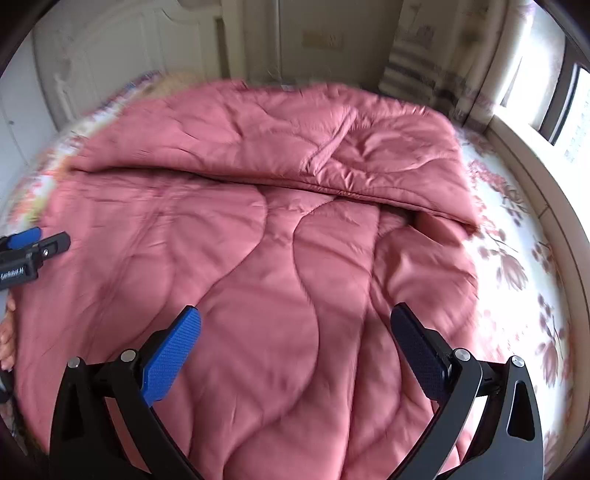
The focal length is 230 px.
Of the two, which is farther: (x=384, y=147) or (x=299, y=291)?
(x=384, y=147)

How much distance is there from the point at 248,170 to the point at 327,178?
0.189 feet

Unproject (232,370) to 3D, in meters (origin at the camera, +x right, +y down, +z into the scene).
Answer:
(-0.032, 0.062, 0.097)

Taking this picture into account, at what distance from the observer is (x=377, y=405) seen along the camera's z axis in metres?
0.085

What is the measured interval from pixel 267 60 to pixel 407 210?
103.5 cm

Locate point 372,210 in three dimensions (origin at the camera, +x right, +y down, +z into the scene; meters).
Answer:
(0.054, -0.023, 0.153)

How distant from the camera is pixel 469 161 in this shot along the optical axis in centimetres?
24.9

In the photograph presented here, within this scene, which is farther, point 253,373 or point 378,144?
point 378,144

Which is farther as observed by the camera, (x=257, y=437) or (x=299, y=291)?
(x=299, y=291)

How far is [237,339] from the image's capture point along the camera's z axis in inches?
4.18

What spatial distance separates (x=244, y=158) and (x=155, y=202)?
84 millimetres

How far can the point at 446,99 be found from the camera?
414 millimetres

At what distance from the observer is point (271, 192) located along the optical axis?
16.6 centimetres

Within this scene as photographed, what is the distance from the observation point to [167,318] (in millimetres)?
111

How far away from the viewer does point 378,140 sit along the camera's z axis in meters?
0.168

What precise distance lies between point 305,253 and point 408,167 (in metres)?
0.101

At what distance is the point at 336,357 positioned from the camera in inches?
3.97

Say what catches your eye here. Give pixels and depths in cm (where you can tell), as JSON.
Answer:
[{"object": "window", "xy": [568, 103]}, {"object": "coat", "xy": [439, 261], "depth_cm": 11.7}, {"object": "striped curtain", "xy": [424, 63]}]
